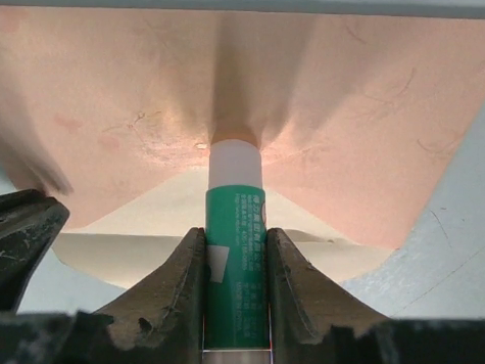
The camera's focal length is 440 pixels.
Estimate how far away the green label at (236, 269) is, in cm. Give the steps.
Real span ≈ 4.8 cm
Endpoints: (236, 186), (236, 348)
Span in the image = 348 - 186 = 162 px
Depth = focal length · real span / span in the image = 440 · 4.8 / 162 = 13.0 cm
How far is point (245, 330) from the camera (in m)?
0.121
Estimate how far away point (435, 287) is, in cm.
22.9
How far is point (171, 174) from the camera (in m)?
0.161
